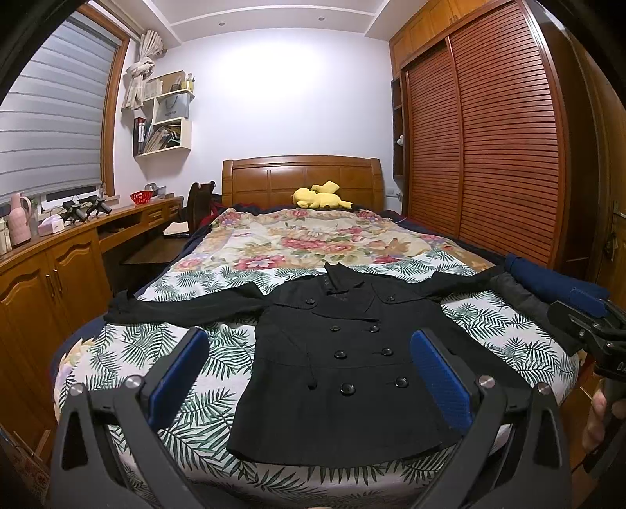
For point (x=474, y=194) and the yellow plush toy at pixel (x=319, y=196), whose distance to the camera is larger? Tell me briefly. It would be the yellow plush toy at pixel (x=319, y=196).
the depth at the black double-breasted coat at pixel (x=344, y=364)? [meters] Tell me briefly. That's 0.399 m.
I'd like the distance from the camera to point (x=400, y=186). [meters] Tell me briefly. Around 2.227 m.
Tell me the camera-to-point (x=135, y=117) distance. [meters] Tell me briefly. Looks like 1.487 m.
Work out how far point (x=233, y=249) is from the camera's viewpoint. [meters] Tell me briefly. Maybe 1.152 m.
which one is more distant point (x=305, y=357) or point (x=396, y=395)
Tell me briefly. Point (x=305, y=357), it's more distant.
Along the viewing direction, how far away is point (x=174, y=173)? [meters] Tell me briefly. It's about 1.980 m away.
